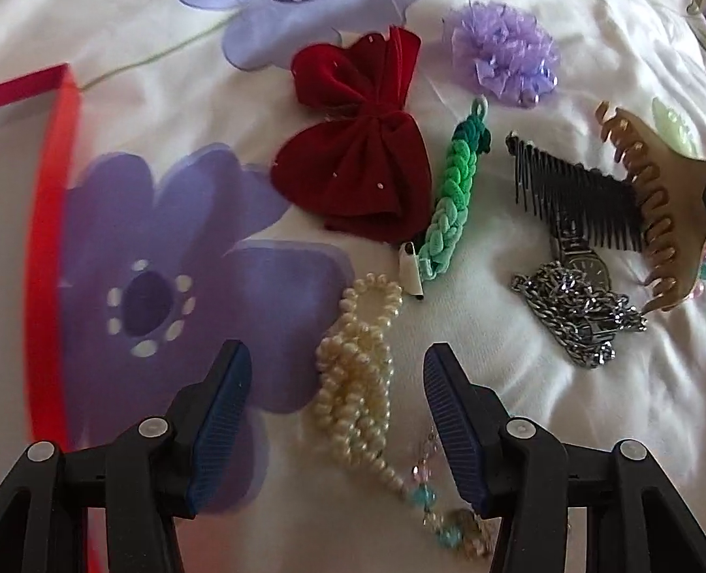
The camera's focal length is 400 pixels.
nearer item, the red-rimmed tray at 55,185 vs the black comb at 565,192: The red-rimmed tray
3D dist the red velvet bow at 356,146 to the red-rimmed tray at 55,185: 133 millimeters
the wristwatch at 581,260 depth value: 172 millimeters
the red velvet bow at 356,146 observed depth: 170 millimeters
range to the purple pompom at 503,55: 185 millimeters
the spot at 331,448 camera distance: 132 millimeters
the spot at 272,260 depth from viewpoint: 150 millimeters
